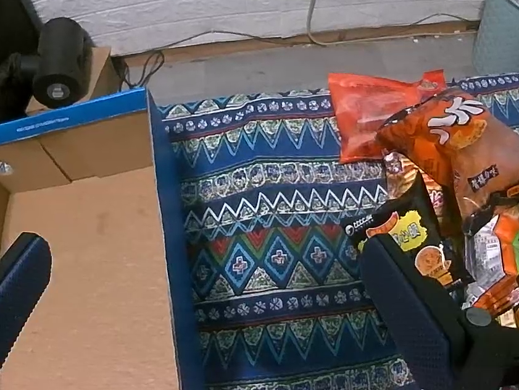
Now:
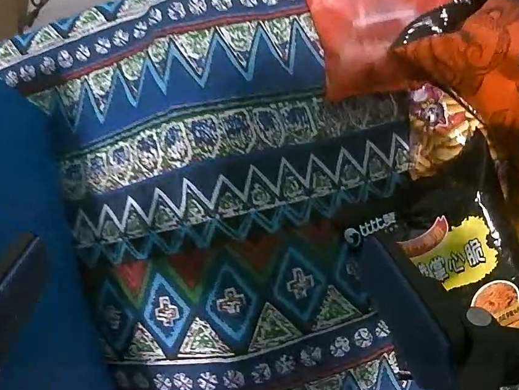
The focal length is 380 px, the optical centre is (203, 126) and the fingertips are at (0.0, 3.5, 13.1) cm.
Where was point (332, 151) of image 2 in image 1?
[341, 190]
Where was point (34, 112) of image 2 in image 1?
[172, 153]
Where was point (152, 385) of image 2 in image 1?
[222, 315]
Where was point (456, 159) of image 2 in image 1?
[408, 190]
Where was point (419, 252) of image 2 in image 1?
[383, 232]
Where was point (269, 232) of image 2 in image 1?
[303, 225]
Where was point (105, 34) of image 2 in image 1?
[218, 116]
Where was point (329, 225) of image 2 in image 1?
[337, 227]
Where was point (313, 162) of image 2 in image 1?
[330, 194]
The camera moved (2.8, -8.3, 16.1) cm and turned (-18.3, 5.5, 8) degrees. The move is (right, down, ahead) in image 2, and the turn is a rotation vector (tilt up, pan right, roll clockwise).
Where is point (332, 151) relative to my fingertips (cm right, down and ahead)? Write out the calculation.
In image 1: (341, 190)
Lens distortion: small
Corrected for the turn = (341, 190) rotated by (18.3, -5.5, -8) degrees = (300, 51)
Disparity in y = 51 - 151 = -100 px
Pixels from centre = 51 - 126 = -75 px
Depth = (focal length * move down - pixels from centre * move ahead) / disparity = (380 * (-8.3) - (-75) * 16.1) / (-100) = (-3154 - (-1207.5)) / (-100) = -1946.5 / (-100) = 19.5 cm
Right of the camera: about 6.8 cm
Down from the camera: about 1.4 cm
From the fingertips = (right, down, depth) - fingertips = (6.8, 1.4, 19.5) - (0.0, 3.5, 13.1) = (6.8, -2.1, 6.4) cm
Would the fingertips close on that exact spot? no
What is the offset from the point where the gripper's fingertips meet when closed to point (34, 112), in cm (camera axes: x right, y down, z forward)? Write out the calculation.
In image 1: (172, 153)
Lens distortion: too large to triangulate
Depth by eye: about 21.5 cm
Right of the camera: about -10.3 cm
Down from the camera: about -0.9 cm
From the fingertips = (right, down, depth) - fingertips = (-10.3, -0.9, 21.5) - (0.0, 3.5, 13.1) = (-10.3, -4.4, 8.4) cm
Would the fingertips close on that exact spot? no
